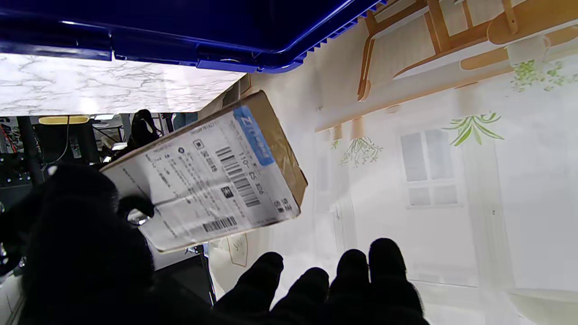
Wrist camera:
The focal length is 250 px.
- How far into the scene is pixel 77,100, counting from the camera?
- 650 millimeters
- How far into the scene is pixel 537,44, counting from the camera?
- 373 millimeters
- How far into the scene is pixel 15,197, counting from the camera?
- 905 millimeters
- How far into the scene is pixel 558,173, counting from the camera?
- 372 millimeters
- How far into the scene is pixel 428,262, counting from the camera?
- 480 millimeters
- How far into the scene is pixel 496,137, counting from the camera?
- 411 millimeters
- Is pixel 546,88 less than 800 millimeters out from the lens?
- yes
